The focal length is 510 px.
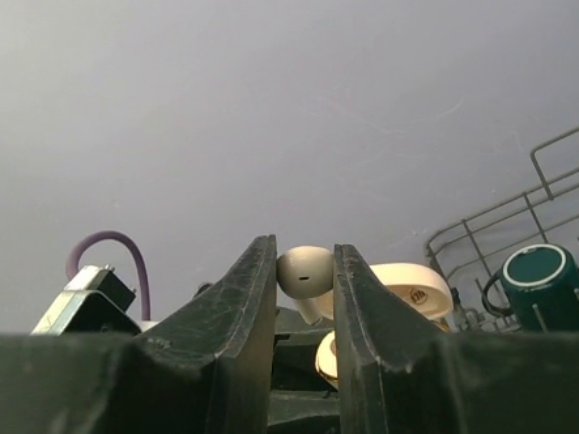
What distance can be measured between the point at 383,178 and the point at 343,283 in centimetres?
59.2

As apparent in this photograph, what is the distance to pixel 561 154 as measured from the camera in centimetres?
71.8

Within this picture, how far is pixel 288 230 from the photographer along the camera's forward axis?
0.680m

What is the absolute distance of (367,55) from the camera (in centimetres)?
66.1

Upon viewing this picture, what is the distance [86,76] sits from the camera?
63.0 centimetres

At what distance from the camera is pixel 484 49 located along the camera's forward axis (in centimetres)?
68.0

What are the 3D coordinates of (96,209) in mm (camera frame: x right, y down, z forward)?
(-245, -10, 660)

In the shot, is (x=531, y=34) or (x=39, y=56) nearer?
(x=39, y=56)

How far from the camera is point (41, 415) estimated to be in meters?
0.032

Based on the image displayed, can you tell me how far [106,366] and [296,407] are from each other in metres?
0.175

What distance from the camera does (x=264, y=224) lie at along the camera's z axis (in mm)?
677

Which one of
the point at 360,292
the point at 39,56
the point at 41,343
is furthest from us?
the point at 39,56

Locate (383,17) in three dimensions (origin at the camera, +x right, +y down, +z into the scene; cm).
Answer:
(12.4, -26.2, 65.6)

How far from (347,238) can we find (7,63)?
475 mm

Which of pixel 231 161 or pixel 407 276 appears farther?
pixel 231 161

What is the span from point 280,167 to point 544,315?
35.8cm

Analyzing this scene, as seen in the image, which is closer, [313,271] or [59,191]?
[313,271]

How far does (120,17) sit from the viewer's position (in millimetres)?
620

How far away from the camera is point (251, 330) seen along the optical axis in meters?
0.087

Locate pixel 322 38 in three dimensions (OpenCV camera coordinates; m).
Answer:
(0.042, -0.230, 0.651)

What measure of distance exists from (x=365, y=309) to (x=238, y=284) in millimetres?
29

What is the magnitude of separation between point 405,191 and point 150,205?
338 mm

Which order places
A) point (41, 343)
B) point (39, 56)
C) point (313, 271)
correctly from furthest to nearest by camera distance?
1. point (39, 56)
2. point (313, 271)
3. point (41, 343)
